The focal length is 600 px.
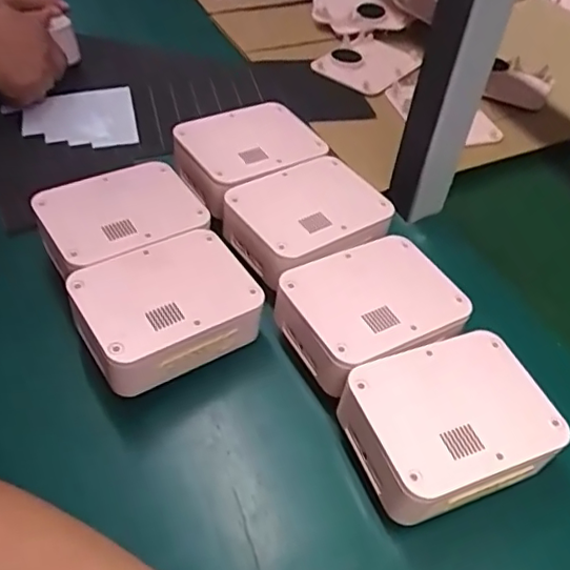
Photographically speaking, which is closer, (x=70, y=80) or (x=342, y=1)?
(x=70, y=80)

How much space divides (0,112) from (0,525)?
1.655ft

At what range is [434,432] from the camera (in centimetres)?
37.9

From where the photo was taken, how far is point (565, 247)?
0.55m

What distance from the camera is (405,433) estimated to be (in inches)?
14.88

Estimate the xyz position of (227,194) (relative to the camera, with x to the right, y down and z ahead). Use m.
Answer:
(-0.049, -0.077, 0.510)

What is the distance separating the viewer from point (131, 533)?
40.5 centimetres

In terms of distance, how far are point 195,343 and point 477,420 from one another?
20.2cm

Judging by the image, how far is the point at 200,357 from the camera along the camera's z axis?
0.45 m

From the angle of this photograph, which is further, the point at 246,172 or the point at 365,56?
the point at 365,56

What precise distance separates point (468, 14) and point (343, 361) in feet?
0.86

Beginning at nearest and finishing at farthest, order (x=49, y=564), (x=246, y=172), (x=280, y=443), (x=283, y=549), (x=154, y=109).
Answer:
(x=49, y=564) < (x=283, y=549) < (x=280, y=443) < (x=246, y=172) < (x=154, y=109)

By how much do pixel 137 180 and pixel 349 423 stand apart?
0.970ft

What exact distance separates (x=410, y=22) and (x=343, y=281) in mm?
512

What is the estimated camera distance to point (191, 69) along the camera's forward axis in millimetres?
808

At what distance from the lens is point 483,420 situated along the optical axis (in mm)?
388

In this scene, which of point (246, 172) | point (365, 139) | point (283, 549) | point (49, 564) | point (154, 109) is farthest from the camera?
point (154, 109)

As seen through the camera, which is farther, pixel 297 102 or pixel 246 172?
pixel 297 102

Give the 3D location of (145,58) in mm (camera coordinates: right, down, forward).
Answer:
(-191, -310, 823)

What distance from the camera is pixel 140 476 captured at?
0.43 meters

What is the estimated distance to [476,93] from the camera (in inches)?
19.27

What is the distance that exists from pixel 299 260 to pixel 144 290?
12.2 centimetres

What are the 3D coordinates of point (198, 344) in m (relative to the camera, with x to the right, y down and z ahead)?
(-0.064, 0.044, 0.441)
